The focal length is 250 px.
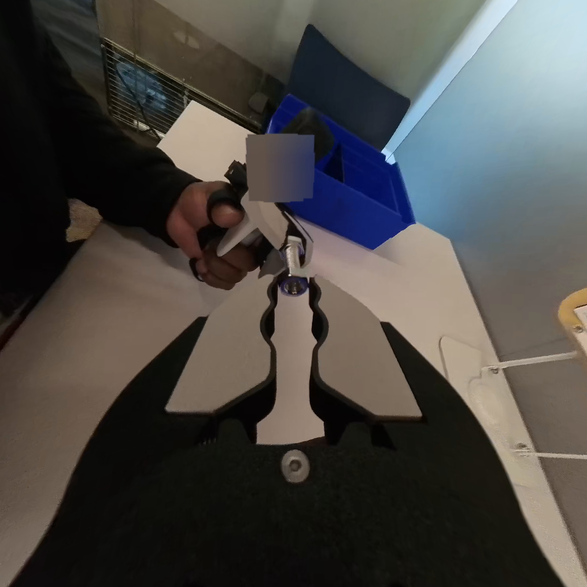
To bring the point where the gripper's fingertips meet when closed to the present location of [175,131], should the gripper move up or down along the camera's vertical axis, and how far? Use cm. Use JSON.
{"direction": "up", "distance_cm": 27.8}

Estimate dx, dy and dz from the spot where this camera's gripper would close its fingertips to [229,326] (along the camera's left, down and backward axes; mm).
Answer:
(22, 22, 55)

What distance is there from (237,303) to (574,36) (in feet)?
3.604

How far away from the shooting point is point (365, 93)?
938 millimetres

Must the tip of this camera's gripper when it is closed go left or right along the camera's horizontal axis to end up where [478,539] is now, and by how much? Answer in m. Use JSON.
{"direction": "right", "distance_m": 0.030}

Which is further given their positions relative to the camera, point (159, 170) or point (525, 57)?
point (525, 57)

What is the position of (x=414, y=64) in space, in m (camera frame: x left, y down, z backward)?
(-0.499, -0.944, -1.016)

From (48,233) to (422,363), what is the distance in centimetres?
32.6

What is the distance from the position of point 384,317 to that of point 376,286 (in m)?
0.066

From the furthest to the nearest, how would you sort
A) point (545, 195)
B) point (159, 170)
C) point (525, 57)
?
point (525, 57)
point (545, 195)
point (159, 170)

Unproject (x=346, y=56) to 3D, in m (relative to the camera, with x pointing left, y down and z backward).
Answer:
(-0.215, -0.964, -1.000)

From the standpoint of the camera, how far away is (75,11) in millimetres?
1632

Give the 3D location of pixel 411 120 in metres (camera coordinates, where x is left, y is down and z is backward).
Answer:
(-0.540, -0.788, -1.123)

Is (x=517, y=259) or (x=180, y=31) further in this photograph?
(x=180, y=31)

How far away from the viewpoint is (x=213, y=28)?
0.978m

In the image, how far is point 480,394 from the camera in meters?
0.433

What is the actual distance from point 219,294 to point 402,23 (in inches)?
50.73

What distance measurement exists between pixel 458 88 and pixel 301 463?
136.3cm

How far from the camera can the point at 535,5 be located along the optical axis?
747 millimetres

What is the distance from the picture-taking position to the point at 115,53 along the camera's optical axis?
111.7 centimetres

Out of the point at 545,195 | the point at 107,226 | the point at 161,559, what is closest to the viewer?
the point at 161,559

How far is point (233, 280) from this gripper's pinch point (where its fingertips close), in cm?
12.6

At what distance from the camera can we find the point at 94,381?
8.87 inches

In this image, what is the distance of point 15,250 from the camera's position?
0.686ft

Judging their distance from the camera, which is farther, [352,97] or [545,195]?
[352,97]

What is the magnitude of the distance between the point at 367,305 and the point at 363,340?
37.0 centimetres

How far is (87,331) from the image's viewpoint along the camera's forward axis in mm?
241
